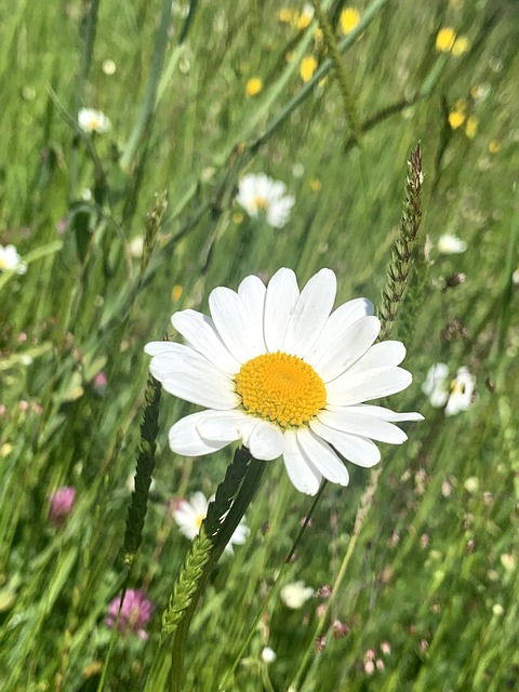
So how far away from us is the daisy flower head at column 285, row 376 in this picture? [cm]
16.2cm
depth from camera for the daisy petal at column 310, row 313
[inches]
7.1in
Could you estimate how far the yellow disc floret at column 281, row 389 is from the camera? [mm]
159mm
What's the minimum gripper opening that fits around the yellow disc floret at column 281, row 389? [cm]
1.5cm
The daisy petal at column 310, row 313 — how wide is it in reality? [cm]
0.6cm
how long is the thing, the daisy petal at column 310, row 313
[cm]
1.6cm
